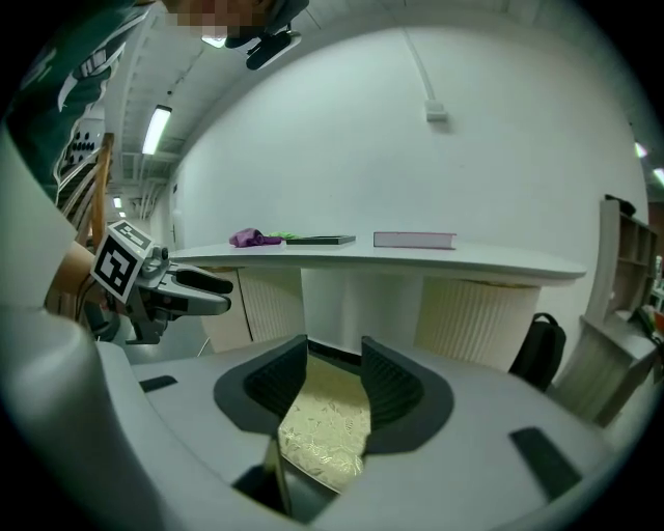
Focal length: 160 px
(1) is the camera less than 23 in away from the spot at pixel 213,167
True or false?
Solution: false
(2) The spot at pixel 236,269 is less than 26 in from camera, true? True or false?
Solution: true
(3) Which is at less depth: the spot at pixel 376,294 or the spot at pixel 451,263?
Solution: spot at pixel 451,263
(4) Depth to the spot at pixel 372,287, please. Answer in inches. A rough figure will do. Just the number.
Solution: 29
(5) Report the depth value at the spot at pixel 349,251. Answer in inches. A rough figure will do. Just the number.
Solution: 10
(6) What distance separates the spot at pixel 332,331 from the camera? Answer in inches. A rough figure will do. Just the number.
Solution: 35
